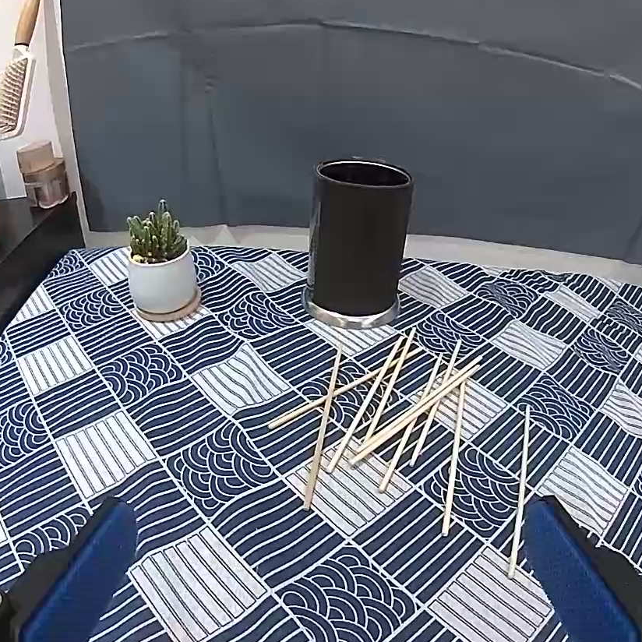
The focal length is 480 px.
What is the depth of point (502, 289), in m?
0.630
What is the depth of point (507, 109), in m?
0.579
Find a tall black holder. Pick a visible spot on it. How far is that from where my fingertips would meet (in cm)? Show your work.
Where the fingertips would meet: pixel (327, 492), depth ≈ 13.1 cm
Tall black holder: pixel (361, 241), depth ≈ 47.5 cm
Ahead = object depth − fingertip depth = 47.5 − 13.1 = 34.4 cm
Right of the fingertips ≈ 3.4 cm
Down from the fingertips ≈ -16.2 cm
Total distance = √(ahead² + right² + down²) = √(34.4² + 3.4² + (-16.2)²) = 38.2 cm
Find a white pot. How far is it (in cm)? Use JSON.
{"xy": [160, 269], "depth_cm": 47.9}
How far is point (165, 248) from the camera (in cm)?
49.2
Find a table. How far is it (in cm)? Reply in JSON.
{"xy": [206, 584], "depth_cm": 29.9}
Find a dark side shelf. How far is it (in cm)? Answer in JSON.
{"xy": [2, 277], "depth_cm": 50.0}
